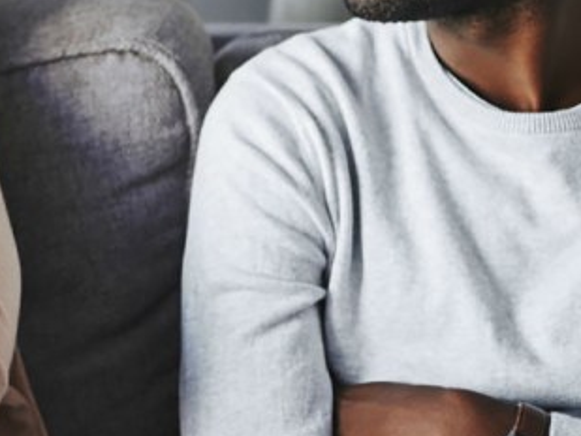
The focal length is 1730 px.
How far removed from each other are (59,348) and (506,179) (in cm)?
45

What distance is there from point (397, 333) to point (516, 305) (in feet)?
0.34

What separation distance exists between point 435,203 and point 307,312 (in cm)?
14

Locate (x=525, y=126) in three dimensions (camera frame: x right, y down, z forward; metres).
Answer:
(0.20, -0.08, 1.50)

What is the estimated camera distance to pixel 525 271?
1483 millimetres

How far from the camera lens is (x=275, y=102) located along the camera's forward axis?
59.2 inches

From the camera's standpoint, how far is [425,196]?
4.84ft

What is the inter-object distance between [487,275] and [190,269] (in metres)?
0.25

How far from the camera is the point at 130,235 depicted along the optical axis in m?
1.63

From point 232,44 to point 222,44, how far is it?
1.2 inches

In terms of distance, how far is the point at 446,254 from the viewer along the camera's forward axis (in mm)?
1460

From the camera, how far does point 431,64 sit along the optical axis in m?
1.54

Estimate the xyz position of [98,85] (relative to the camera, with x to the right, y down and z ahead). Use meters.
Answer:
(-0.18, -0.13, 1.64)

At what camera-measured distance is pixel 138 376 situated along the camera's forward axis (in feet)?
5.35

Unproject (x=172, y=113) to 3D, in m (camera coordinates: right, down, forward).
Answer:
(-0.11, -0.10, 1.64)

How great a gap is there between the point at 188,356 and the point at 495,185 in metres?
0.30

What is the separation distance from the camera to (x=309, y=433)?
1404 millimetres

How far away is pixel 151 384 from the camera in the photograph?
164cm
